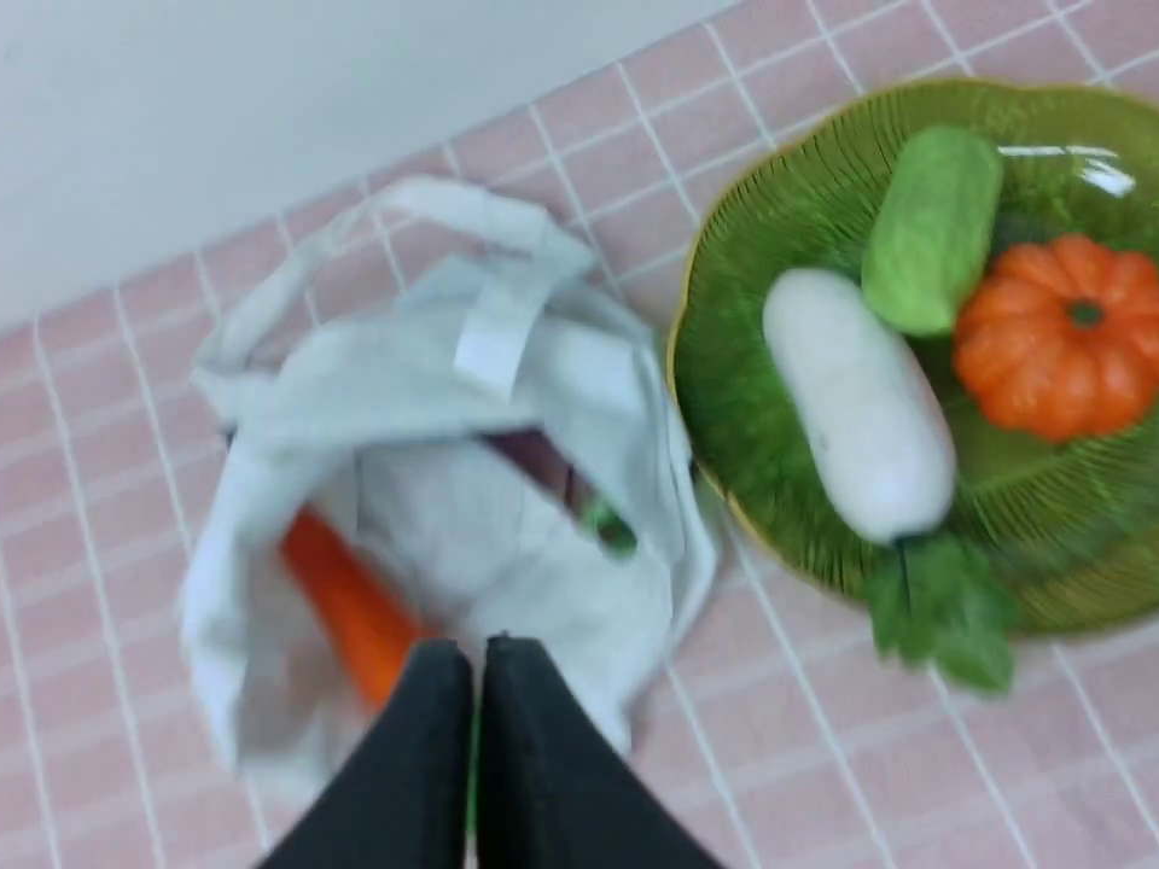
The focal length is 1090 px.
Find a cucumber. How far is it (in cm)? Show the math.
Position in the image: (927, 245)
Endpoints: (880, 211), (988, 250)
Span in pixels = √((988 - 880)² + (250 - 211)²) = 115 px
True span ≈ 4.3 cm
Depth = focal length · true span / span in pixels = 1090 · 4.3 / 115 = 40.8 cm
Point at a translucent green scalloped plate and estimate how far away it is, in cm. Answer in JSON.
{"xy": [1089, 514], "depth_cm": 44.0}
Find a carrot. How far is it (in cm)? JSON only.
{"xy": [376, 631], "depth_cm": 42.8}
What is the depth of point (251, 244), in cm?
56.0
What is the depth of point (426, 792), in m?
0.083
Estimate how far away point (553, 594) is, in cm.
45.4
